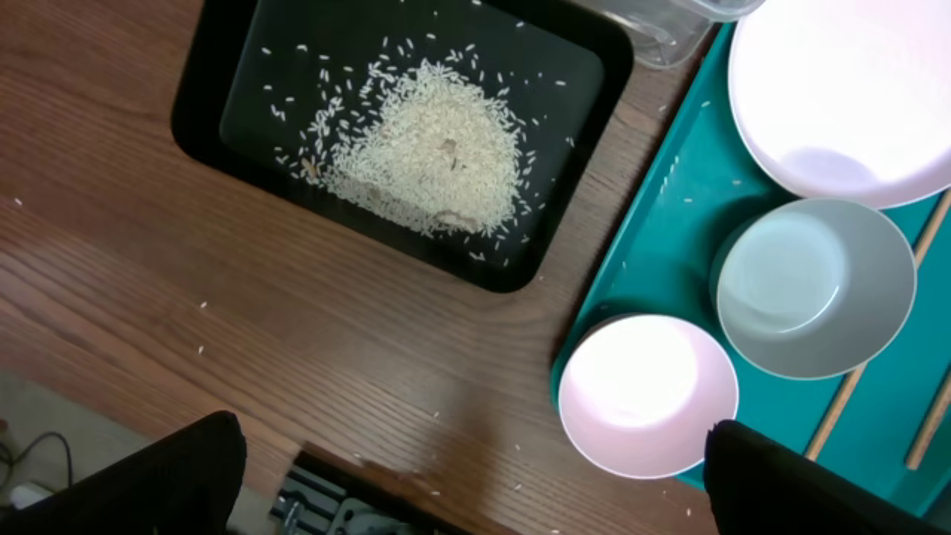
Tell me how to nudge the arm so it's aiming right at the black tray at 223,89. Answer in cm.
Left by 18.4 centimeters, up by 3.6 centimeters

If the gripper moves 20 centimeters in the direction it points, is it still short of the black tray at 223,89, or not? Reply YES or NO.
YES

